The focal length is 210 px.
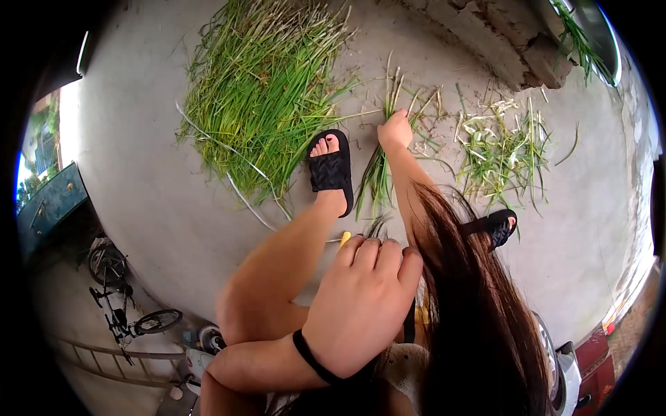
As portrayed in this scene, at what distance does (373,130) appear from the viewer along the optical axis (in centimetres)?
52.3

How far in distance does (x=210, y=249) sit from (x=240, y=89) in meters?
0.80

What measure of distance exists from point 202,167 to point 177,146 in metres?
0.17

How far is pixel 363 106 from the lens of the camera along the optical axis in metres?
0.49

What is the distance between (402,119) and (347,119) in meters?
0.15

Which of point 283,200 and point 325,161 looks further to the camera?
point 283,200

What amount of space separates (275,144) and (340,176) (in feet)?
0.70

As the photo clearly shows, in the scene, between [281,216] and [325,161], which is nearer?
[325,161]

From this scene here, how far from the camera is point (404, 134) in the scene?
436mm

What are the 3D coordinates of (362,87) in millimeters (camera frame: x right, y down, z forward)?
(48, -300, 467)

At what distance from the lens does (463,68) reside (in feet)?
1.26

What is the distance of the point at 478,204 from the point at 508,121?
0.891 feet

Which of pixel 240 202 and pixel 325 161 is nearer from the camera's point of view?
pixel 325 161

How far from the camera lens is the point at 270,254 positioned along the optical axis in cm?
31.5

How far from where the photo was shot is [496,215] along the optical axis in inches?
21.89

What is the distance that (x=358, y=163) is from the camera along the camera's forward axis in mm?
570

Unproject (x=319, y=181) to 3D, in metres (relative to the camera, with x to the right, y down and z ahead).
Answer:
(-0.058, -0.063, 0.514)

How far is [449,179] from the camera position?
21.35 inches

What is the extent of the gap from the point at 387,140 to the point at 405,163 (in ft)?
0.30

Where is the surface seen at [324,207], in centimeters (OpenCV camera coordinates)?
(-4.3, -0.1, 49.0)

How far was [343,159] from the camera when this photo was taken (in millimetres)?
516
